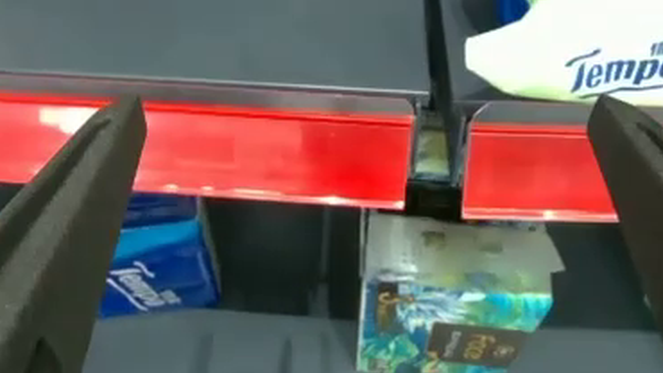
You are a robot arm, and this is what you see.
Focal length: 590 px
Does the spot at pixel 581,43 lie farther from the camera than the small blue pack near 151,260? True or false?
Answer: False
Depth estimate for the spot at pixel 287,164, please. Reply in plain English.
Answer: The spot at pixel 287,164 sits 24.4cm from the camera.
How far is the small blue pack near 151,260 located from the spot at pixel 602,72? Reply in plain English.
Answer: The distance of the small blue pack near 151,260 from the spot at pixel 602,72 is about 45.6cm.
depth of the spot at pixel 111,339
Reply in plain English.
Answer: The spot at pixel 111,339 lies at roughly 63.3cm from the camera.
How far off is the green patterned box near 447,316 from whoever took this picture? Reply in plain English.
Answer: The camera depth at the green patterned box near 447,316 is 47.9cm.
